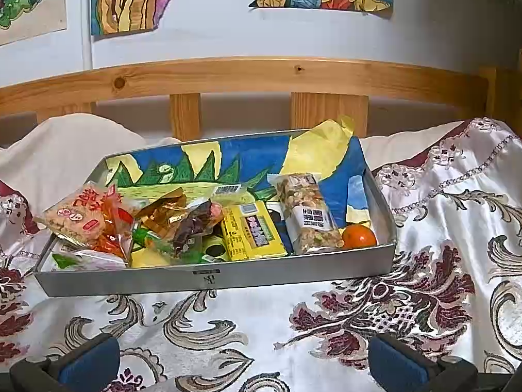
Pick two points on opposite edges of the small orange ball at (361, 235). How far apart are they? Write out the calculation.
Real size ≈ 2.8 cm
Edges: (342, 237), (373, 234)
Size in pixels = √((373 − 342)² + (237 − 234)²) = 31 px
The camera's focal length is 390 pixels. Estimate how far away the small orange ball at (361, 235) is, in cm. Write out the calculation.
Distance from the camera = focal length × real size ÷ size in pixels = 390 × 2.8 ÷ 31 = 35.2 cm
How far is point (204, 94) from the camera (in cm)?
57.2
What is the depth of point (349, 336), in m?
0.254
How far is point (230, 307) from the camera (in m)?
0.325
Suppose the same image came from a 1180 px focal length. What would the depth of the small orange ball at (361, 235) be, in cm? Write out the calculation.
Distance from the camera = focal length × real size ÷ size in pixels = 1180 × 2.8 ÷ 31 = 106.6 cm
